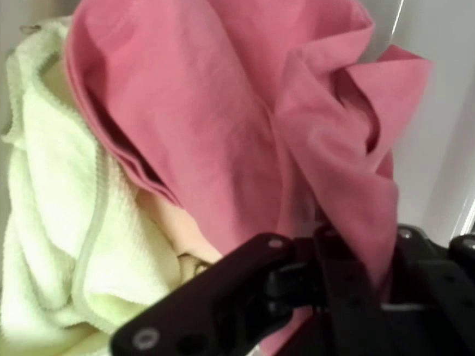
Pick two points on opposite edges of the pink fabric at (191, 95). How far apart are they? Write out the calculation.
Actual size ≈ 13.9 cm
Edge pixels: (67, 71), (397, 136)
Apparent size = sqrt((397 - 67)^2 + (136 - 71)^2) = 336 px
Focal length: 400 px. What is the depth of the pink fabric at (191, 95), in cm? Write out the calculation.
Depth = focal length * actual size / apparent size = 400 * 13.9 / 336 = 16.5 cm
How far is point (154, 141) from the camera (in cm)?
17.4
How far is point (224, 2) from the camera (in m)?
0.182
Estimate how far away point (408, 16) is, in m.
0.265
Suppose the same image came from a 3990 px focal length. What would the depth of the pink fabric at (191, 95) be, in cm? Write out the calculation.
Depth = focal length * actual size / apparent size = 3990 * 13.9 / 336 = 165.1 cm
